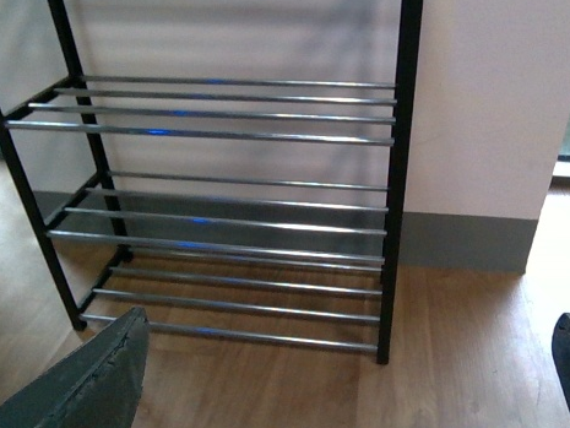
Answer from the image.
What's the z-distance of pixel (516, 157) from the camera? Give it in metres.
0.720
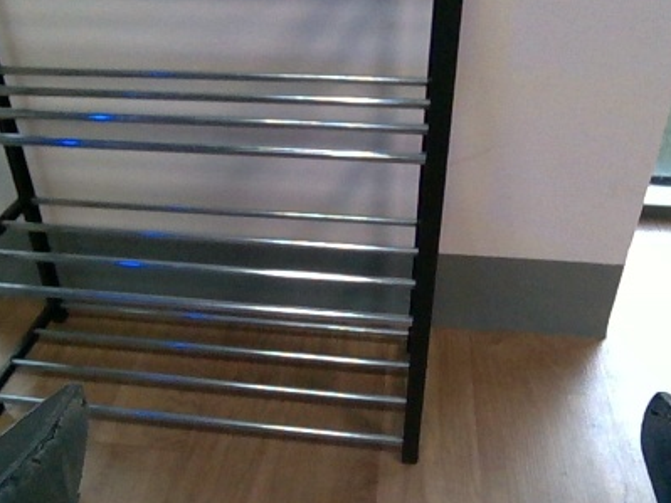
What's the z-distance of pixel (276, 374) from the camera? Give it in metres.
0.826
